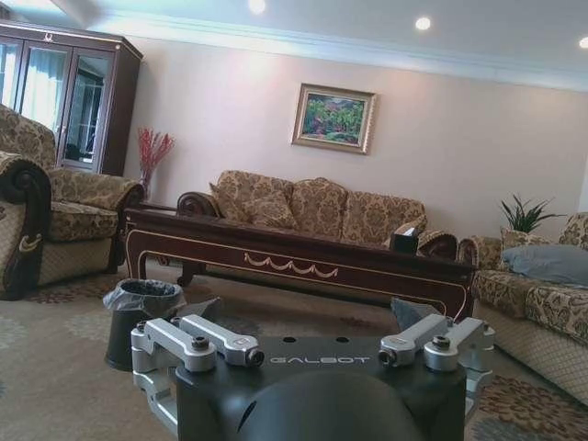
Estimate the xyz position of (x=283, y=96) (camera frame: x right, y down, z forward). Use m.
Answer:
(-0.061, -1.354, 3.839)

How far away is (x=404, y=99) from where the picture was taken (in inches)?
147.12

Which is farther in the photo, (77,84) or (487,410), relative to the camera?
(77,84)

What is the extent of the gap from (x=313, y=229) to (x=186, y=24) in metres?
2.65

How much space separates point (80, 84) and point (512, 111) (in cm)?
442.0

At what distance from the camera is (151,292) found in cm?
138.9

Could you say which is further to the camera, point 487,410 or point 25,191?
point 25,191

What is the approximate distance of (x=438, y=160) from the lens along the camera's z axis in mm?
3704

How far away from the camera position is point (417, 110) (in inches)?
146.68

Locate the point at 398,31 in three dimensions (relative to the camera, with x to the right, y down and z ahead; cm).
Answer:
(106.3, -186.4, 348.3)

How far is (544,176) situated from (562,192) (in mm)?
237

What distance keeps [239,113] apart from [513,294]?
3.05 meters

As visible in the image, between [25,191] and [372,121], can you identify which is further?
[372,121]

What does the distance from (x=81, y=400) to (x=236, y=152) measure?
3145 mm

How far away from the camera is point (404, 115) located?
3.74m

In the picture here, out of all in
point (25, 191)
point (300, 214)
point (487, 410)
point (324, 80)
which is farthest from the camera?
point (324, 80)

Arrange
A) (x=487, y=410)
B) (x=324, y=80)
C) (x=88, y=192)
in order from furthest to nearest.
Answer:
1. (x=324, y=80)
2. (x=88, y=192)
3. (x=487, y=410)

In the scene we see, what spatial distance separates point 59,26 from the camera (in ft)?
13.26

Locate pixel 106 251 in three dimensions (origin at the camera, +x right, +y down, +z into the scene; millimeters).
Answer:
(-1211, 189, 2375)

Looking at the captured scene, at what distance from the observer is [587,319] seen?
1423 millimetres

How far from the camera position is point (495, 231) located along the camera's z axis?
356.9cm

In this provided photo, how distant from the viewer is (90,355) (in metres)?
1.28

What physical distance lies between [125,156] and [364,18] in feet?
9.33
